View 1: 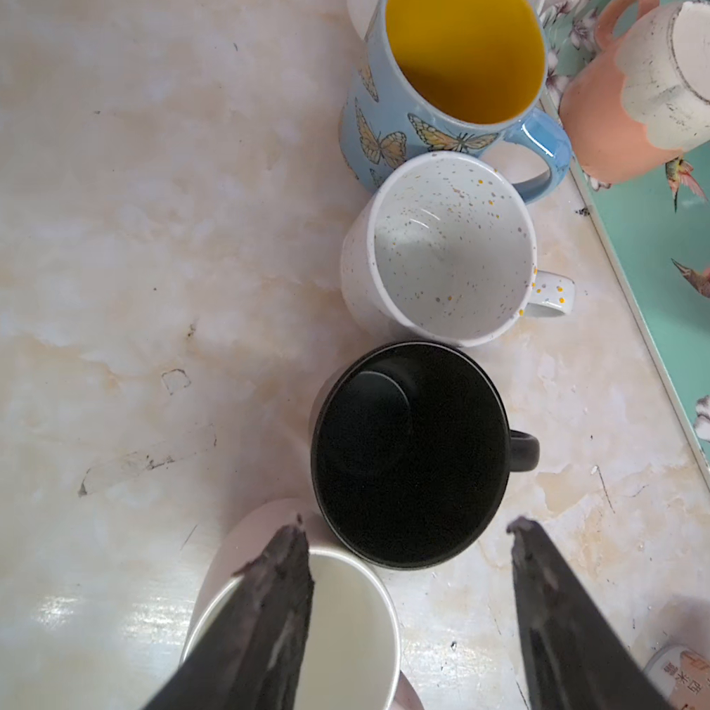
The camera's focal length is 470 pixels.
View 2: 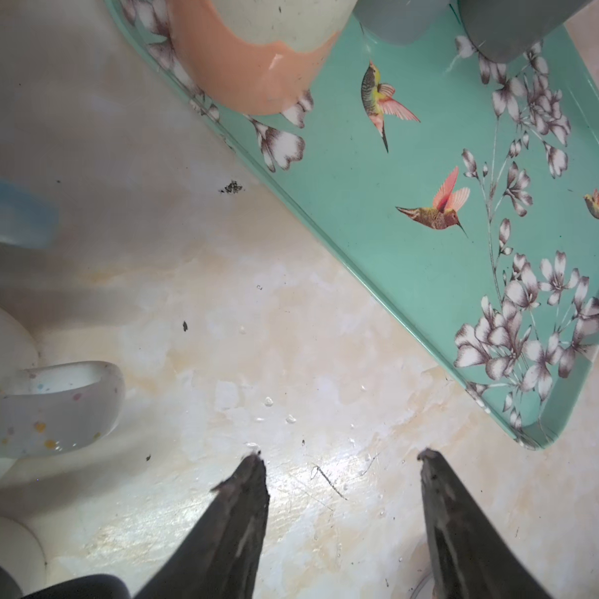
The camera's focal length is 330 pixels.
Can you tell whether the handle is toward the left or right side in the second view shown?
left
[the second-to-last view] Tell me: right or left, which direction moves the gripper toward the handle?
right
